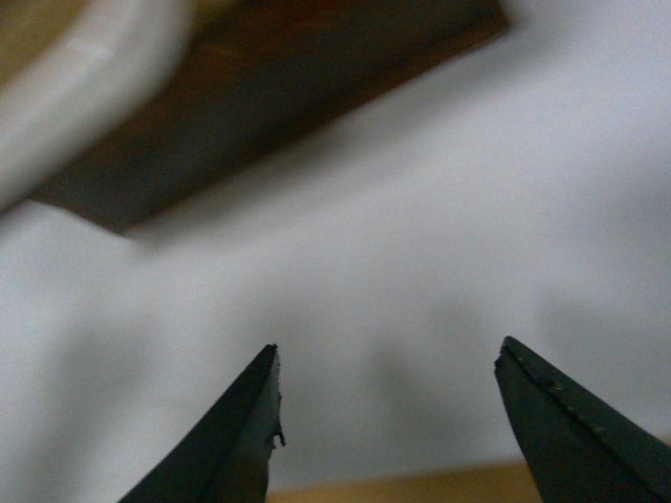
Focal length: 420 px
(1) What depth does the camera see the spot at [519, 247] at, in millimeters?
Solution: 196 millimeters.
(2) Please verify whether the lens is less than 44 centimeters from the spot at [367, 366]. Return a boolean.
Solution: True
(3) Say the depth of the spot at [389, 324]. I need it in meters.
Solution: 0.218 meters.
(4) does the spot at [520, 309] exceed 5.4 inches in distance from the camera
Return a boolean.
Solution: True
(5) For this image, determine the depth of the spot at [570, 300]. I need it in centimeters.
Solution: 17.3 centimeters.
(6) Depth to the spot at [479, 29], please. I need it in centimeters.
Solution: 22.7 centimeters.
